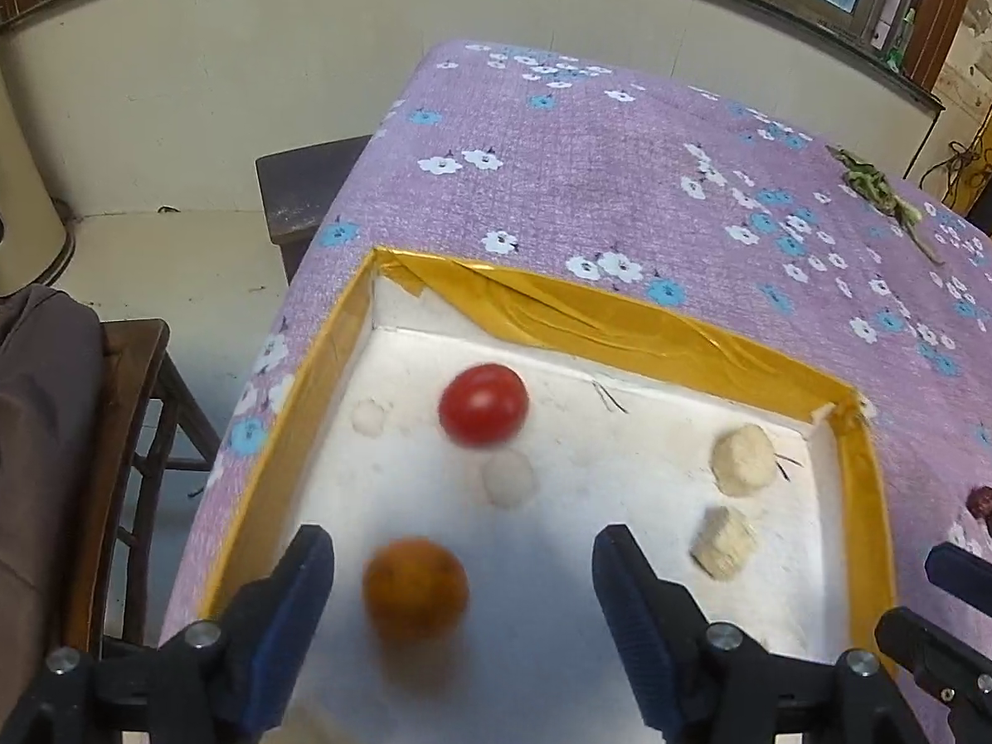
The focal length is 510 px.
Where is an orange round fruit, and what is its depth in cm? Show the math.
Pixel: (415, 583)
Endpoints: (363, 596), (467, 581)
Apparent size = √((467 - 363)² + (596 - 581)²) = 105 px
Physical size ≈ 3.0 cm
Distance = focal length × physical size / apparent size = 510 × 3.0 / 105 = 14.6 cm
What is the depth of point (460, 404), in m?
0.17
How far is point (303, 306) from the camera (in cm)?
22.9
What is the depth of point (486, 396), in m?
0.17
